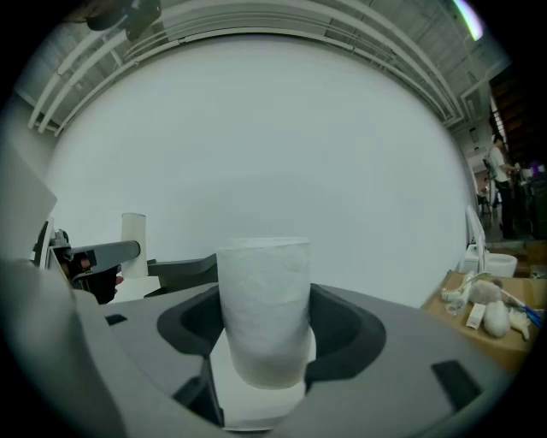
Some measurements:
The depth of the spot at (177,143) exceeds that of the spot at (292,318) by 203 millimetres.
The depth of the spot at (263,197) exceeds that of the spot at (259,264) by 221 millimetres.
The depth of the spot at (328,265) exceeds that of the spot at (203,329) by 238 millimetres.
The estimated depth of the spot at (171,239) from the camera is 262 millimetres.
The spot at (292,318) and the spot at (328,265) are 257 millimetres apart.
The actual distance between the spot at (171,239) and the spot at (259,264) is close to 300 millimetres.
